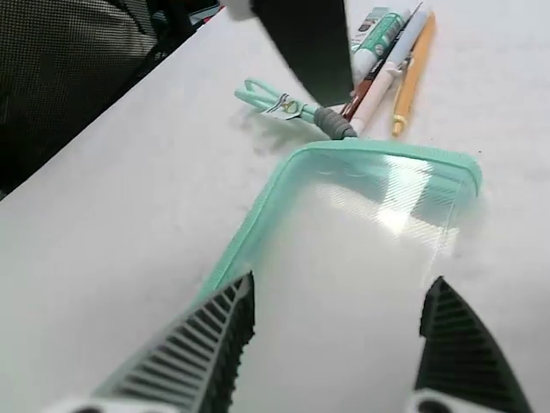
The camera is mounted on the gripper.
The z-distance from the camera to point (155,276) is 10.4 in.
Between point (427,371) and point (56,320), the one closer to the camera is point (427,371).
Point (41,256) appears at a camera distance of 12.1 in.
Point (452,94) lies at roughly 10.3 in from the camera.
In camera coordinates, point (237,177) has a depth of 11.3 in.
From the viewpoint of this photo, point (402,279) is 8.4 in away.
